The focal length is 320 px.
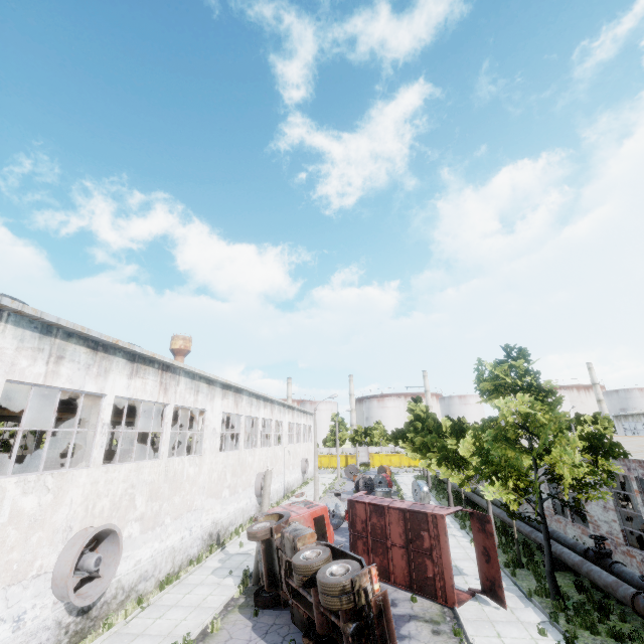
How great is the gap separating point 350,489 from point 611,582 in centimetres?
3133

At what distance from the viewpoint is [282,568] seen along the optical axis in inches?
474

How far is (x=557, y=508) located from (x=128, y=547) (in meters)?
24.5

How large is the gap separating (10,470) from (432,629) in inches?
558

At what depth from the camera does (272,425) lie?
33.1 metres

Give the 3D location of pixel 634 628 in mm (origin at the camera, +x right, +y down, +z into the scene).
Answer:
(10355, 10155, 10672)

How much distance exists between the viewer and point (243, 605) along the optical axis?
12836 millimetres

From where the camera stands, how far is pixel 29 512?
31.1 ft

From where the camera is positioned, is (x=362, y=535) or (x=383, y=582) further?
(x=362, y=535)

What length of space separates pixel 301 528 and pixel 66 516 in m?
7.87

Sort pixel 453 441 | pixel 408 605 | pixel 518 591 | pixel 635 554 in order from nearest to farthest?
pixel 408 605, pixel 518 591, pixel 635 554, pixel 453 441

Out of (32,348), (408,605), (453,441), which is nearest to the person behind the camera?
(32,348)

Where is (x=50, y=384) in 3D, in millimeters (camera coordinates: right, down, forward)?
(-8751, 2029, 10391)

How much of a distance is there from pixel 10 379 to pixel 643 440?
29.5 m

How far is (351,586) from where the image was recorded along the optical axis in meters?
8.48

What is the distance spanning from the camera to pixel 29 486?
953 cm

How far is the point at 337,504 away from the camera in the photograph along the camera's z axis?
23.2 metres

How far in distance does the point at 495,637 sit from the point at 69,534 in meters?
14.3

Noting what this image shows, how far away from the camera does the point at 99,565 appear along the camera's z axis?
35.7 ft

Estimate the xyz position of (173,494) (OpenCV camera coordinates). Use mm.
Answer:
(-7454, 8667, 16172)

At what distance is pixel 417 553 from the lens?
44.5ft

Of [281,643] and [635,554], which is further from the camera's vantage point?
[635,554]

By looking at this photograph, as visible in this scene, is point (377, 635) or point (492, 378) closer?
point (377, 635)
